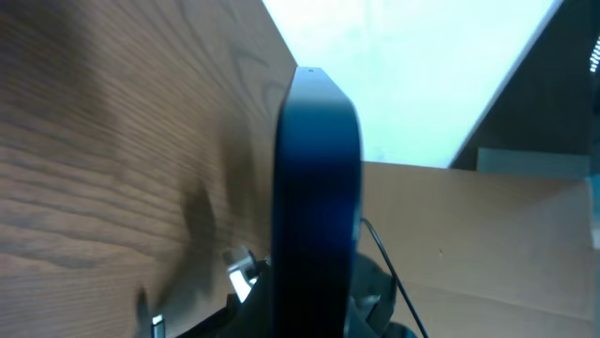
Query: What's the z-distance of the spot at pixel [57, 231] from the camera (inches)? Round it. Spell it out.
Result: Eight inches.
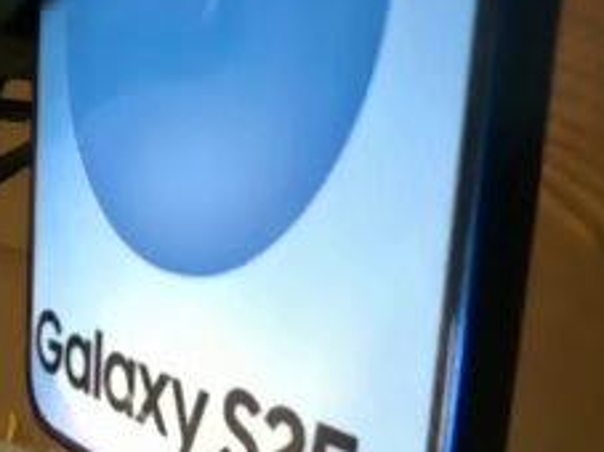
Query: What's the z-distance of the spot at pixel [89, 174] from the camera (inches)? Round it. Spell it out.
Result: Four inches.
